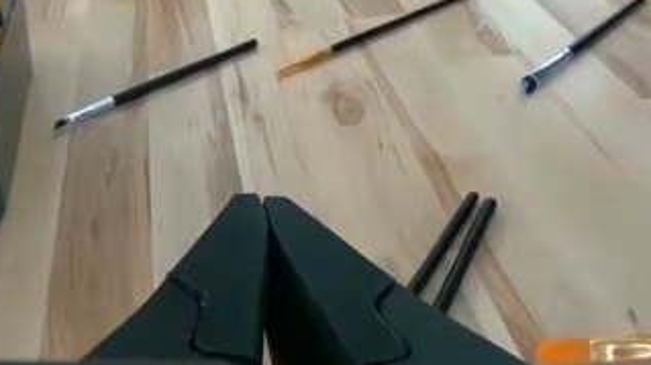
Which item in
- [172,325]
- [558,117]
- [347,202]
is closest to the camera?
[172,325]

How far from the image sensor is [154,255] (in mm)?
284

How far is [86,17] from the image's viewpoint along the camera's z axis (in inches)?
17.62

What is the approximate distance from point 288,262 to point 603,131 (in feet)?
1.041

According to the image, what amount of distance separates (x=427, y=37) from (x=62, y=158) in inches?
9.49

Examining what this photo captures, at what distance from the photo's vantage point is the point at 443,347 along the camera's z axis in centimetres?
6.5

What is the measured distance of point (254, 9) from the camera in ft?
1.518

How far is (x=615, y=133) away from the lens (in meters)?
0.362

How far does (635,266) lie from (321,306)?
0.256 m

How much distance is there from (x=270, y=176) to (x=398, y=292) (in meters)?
0.254

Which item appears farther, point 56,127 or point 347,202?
point 56,127

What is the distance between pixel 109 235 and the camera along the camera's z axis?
29.1 centimetres

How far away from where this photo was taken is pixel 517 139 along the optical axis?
1.170 ft

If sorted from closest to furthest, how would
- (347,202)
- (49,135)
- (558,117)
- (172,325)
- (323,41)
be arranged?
(172,325) → (347,202) → (49,135) → (558,117) → (323,41)

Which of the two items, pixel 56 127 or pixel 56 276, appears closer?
pixel 56 276

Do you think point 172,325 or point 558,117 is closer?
point 172,325

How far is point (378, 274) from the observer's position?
8.0 centimetres

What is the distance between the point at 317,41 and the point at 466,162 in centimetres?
13.9

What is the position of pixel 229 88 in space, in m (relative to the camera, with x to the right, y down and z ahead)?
(-0.057, -0.055, 0.384)

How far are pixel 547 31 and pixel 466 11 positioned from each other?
0.053 m

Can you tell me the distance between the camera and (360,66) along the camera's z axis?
16.03 inches

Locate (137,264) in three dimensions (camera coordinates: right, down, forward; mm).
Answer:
(-81, 35, 279)

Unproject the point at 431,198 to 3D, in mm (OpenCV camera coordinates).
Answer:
(47, 7, 321)
